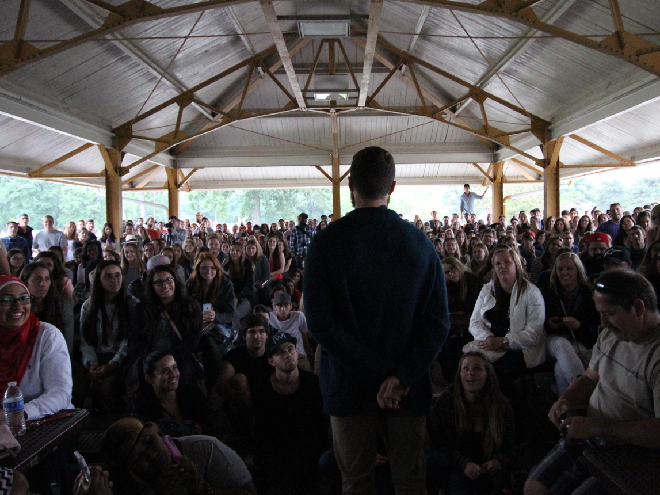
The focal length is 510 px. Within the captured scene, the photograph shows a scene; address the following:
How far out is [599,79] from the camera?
8.16 meters

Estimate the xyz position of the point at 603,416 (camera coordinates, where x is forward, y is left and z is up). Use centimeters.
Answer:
(192, -107, -66)

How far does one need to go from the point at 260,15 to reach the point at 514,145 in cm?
747

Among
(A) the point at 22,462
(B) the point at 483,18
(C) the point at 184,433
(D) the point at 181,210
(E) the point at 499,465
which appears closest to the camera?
(A) the point at 22,462

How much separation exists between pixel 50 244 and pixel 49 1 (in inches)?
180

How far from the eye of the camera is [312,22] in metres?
6.87

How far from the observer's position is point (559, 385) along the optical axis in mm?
3266

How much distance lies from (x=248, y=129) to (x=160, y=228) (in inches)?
147

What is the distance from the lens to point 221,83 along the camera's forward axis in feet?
41.1

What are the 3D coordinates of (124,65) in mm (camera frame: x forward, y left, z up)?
(8952, 3555, 3159)

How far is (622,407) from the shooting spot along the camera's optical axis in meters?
1.84

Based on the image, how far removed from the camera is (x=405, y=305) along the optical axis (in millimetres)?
1593

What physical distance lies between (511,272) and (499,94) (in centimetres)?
857

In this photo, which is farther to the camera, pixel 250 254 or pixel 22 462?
pixel 250 254

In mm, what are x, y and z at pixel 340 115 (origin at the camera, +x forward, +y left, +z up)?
(14281, -306, 3741)

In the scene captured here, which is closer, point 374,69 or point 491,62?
point 491,62

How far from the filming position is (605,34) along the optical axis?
650 centimetres

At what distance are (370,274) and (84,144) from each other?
1343 centimetres

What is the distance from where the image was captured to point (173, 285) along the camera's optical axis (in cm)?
365

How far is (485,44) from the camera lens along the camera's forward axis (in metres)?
8.76

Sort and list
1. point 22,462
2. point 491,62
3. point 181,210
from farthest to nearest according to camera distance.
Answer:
point 181,210 > point 491,62 > point 22,462

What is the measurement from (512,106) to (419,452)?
979 centimetres

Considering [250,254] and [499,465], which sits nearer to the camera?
[499,465]
